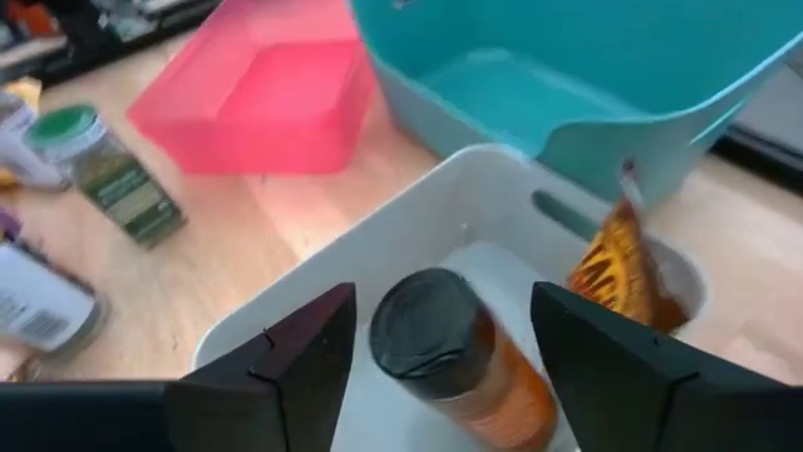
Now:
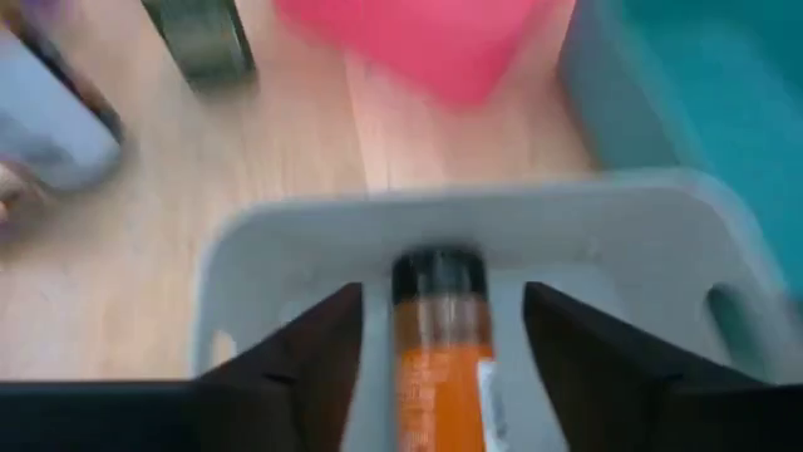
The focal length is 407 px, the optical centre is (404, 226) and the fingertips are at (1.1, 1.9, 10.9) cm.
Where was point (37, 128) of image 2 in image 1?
[35, 303]
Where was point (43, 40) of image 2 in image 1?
[28, 244]
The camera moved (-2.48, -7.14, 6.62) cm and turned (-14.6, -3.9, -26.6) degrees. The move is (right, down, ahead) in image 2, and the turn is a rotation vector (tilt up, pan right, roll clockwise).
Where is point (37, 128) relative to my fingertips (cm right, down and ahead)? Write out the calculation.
Same point in image 1: (35, 303)
Lens distortion: small
Corrected for the turn = (35, 303) rotated by (14.6, 3.9, 26.6) degrees = (98, 37)
Disparity in y = 37 − 128 = -91 px
Pixels from centre = 37 − 226 = -189 px
Depth = (focal length × move down − pixels from centre × move ahead) ÷ disparity = (407 × (-7.14) − (-189) × 6.62) ÷ (-91) = (-2905.98 − (-1251.18)) ÷ (-91) = -1654.8 ÷ (-91) = 18.2 cm
Right of the camera ≈ -16.6 cm
Down from the camera ≈ -4.4 cm
Offset = (right, down, depth) − fingertips = (-16.6, -4.4, 18.2) − (1.1, 1.9, 10.9) = (-17.7, -6.3, 7.3) cm
Between the fingers? no
